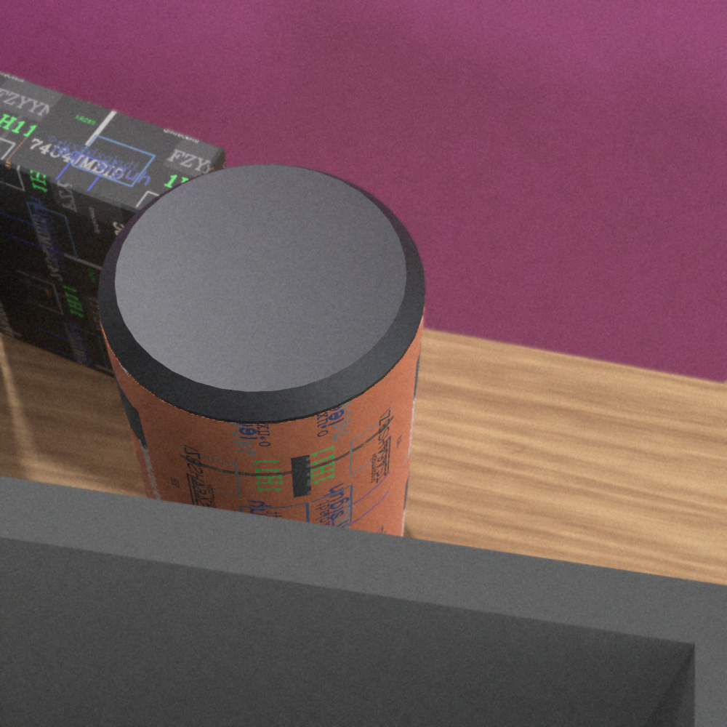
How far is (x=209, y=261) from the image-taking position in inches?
9.67

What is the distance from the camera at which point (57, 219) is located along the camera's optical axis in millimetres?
317

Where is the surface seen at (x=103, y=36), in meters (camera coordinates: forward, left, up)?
(0.631, 0.134, 0.168)

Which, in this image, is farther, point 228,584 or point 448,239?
point 448,239

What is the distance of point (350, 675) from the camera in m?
0.178

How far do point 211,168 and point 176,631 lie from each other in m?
0.161

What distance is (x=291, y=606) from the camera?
6.32 inches

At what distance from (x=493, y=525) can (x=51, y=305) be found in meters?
0.142

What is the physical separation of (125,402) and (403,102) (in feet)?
1.318

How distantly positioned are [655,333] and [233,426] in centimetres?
53.8

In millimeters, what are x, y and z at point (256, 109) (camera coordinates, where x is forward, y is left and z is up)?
(650, 57, 135)

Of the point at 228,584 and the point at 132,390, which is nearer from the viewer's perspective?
the point at 228,584

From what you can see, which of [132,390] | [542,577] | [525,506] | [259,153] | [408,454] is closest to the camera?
[542,577]

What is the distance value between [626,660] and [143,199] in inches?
7.32

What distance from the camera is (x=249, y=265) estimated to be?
245 mm

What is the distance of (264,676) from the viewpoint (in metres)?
0.184

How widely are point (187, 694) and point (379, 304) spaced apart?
0.275ft

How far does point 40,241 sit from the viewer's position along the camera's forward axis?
0.330m

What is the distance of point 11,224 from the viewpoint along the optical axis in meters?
0.329

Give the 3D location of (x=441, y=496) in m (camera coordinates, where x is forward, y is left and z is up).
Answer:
(0.354, -0.023, -0.039)

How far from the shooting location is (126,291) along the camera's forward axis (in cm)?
24.1

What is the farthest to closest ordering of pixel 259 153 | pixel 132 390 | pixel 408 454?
pixel 259 153 > pixel 408 454 > pixel 132 390
